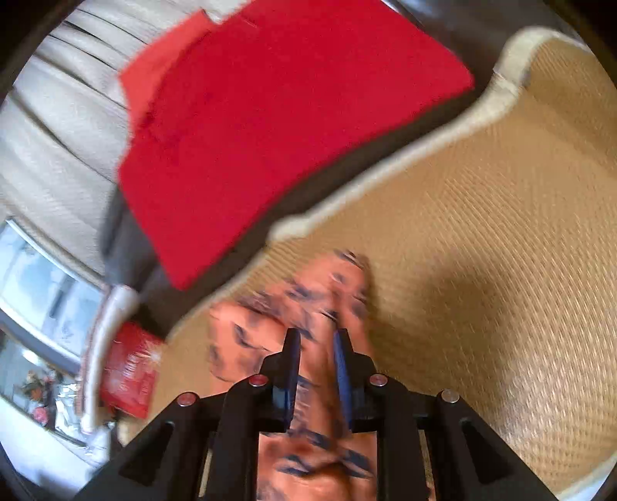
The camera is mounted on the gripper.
What's the depth of the point at (400, 271) in this frame?
about 21.9 cm
Estimate depth: the red packet at (127, 378).
about 50.9 cm
what is distance between the point at (458, 303) and the point at (441, 88)
about 37.5 cm
